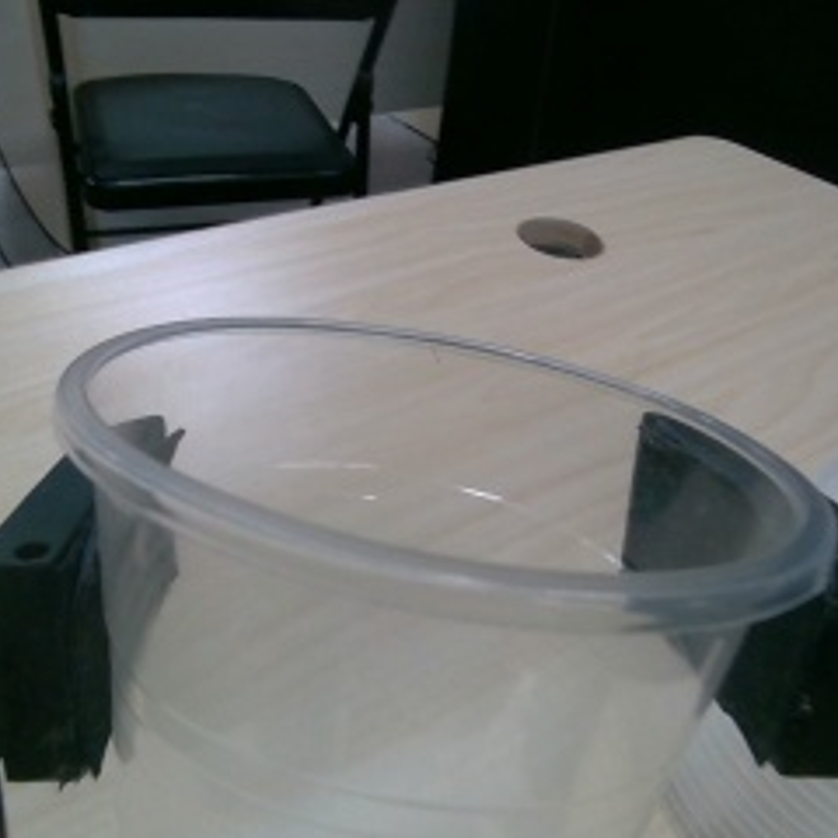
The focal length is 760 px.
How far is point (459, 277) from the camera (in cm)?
38.6
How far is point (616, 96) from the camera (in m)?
1.212
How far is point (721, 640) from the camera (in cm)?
6.5
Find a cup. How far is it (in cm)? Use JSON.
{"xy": [361, 494], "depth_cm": 13.9}
